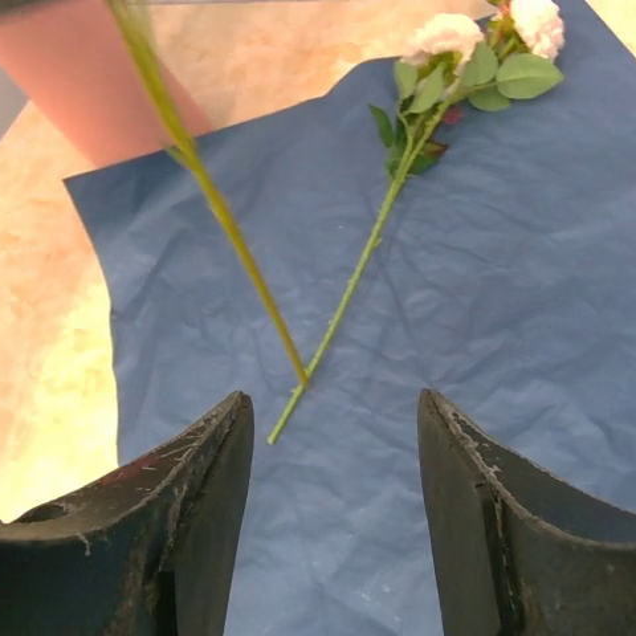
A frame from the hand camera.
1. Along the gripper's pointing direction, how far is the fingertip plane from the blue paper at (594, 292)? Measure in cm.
19.9
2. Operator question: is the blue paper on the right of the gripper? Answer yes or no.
yes
